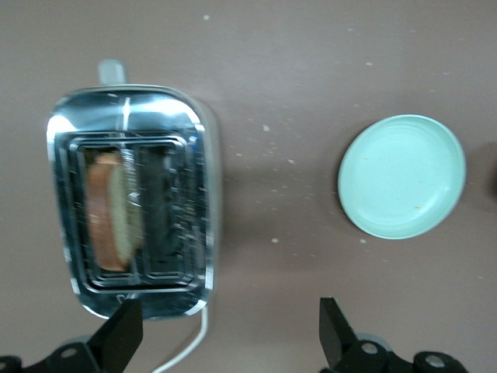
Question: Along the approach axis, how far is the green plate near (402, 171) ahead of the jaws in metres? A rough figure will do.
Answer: 0.33

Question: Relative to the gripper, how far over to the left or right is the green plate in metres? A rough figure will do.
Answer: right by 0.25

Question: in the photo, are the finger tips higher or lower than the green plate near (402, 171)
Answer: lower

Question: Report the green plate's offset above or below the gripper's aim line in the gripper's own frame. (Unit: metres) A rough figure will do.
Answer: up by 0.06

